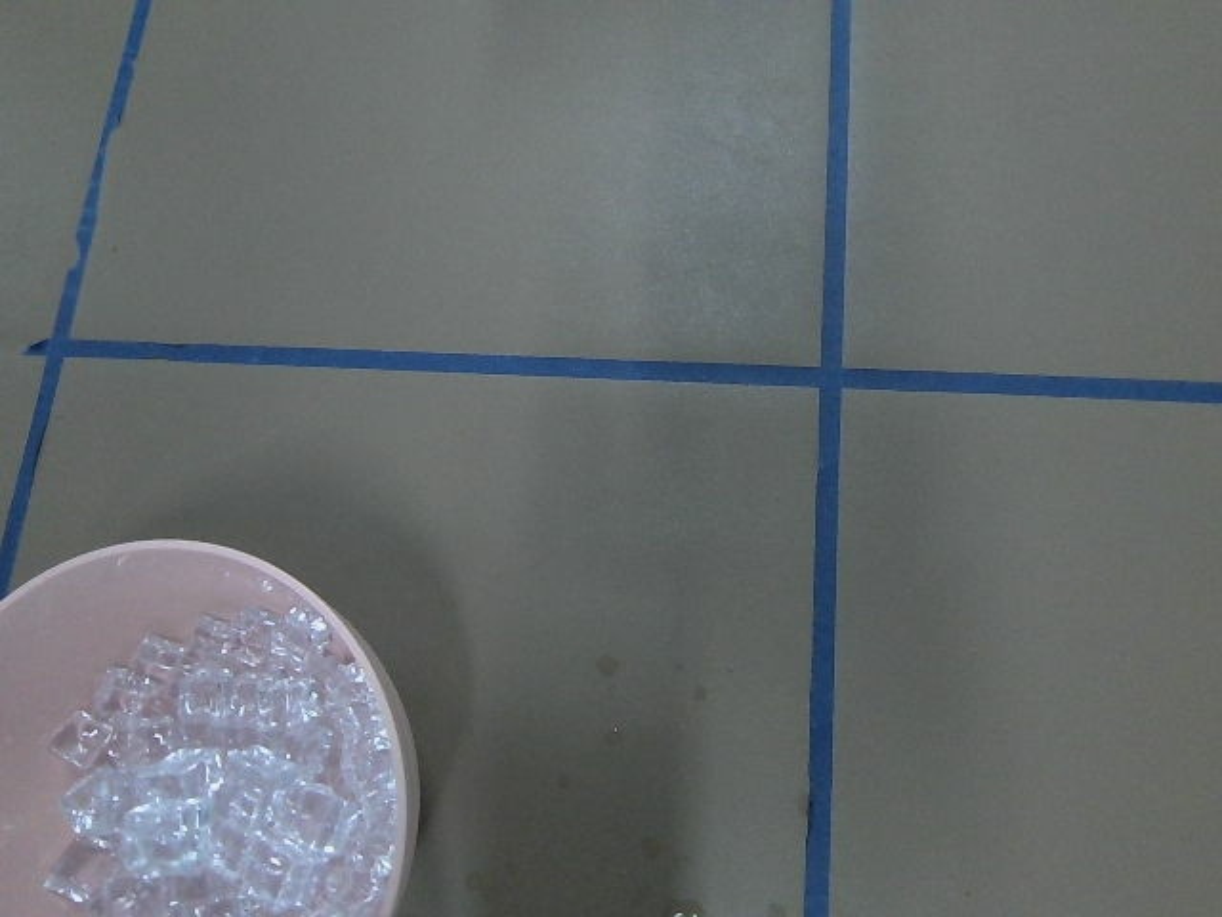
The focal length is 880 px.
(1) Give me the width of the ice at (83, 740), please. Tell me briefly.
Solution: Maybe 2.1 cm.
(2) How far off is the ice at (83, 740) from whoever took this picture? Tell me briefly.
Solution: Its depth is about 38.2 cm.
